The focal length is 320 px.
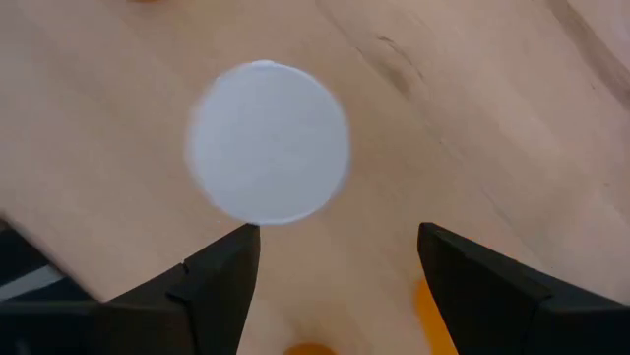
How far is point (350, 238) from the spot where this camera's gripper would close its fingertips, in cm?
5.5

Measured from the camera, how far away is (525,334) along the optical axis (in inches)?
2.38

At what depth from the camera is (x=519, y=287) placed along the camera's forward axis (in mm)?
62

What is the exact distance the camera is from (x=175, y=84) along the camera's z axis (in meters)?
0.151

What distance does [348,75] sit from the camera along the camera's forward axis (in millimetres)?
144

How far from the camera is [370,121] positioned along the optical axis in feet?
0.486

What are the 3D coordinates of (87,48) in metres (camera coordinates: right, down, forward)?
(-0.107, -0.062, 0.150)

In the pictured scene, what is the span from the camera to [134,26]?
0.146 m

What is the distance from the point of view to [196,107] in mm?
153

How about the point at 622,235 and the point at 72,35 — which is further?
the point at 622,235

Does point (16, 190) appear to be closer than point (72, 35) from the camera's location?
No

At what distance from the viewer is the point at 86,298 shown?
0.183 m

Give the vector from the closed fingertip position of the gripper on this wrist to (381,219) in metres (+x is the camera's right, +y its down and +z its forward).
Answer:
(0.024, 0.001, 0.050)

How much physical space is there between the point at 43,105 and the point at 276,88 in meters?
0.147

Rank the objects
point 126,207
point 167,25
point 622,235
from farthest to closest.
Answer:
point 622,235
point 126,207
point 167,25

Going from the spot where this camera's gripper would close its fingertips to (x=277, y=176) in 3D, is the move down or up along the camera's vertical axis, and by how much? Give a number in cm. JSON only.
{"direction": "up", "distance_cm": 2.0}

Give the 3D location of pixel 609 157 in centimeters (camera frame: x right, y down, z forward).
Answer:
(17.5, -1.3, 18.6)

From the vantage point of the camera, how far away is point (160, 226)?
0.557ft

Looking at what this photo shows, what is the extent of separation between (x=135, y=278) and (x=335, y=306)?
11.3cm

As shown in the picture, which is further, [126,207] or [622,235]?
[622,235]

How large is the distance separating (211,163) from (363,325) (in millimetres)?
133

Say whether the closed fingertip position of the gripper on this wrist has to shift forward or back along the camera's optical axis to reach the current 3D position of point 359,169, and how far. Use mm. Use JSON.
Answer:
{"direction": "forward", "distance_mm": 45}

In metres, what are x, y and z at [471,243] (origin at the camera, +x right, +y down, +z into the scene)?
(0.044, 0.017, 0.087)

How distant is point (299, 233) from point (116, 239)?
0.101 m

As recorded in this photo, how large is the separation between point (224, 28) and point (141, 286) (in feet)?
0.395

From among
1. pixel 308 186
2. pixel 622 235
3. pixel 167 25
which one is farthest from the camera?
pixel 622 235

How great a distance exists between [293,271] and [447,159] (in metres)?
0.096
